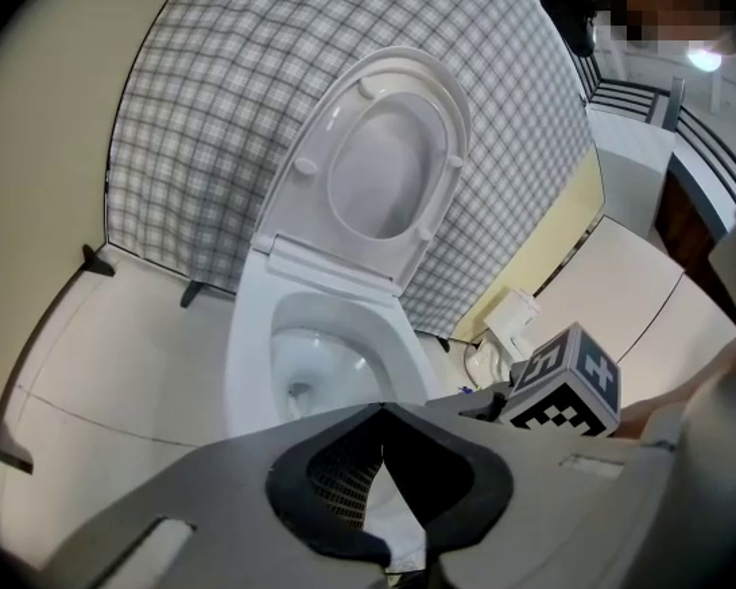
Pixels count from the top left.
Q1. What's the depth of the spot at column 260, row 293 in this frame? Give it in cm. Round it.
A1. 29

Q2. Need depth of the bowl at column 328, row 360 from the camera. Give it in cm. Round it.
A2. 47

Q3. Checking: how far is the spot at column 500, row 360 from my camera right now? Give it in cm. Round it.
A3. 116

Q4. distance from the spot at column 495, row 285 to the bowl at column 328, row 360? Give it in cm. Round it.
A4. 118

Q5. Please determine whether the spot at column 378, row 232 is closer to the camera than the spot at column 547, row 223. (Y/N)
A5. Y

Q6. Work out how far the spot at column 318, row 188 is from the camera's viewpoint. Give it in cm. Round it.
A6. 34

